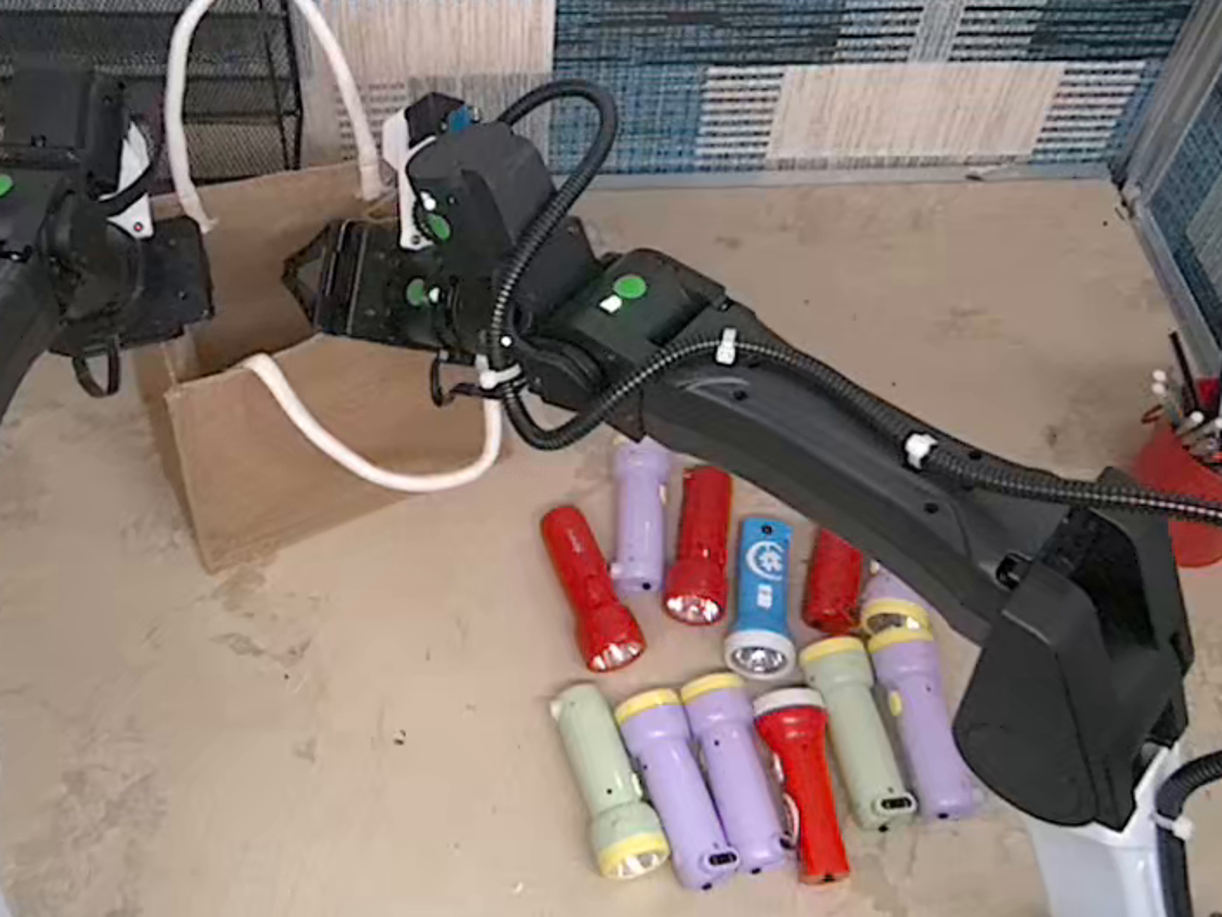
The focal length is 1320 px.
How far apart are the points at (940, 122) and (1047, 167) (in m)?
0.129
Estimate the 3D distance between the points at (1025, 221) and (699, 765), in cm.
62.0
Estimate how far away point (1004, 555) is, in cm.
51.5
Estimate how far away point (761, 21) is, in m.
1.143
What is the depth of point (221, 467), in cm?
92.1
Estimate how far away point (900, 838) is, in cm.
85.3
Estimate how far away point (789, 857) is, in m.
0.832
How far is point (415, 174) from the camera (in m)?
0.652
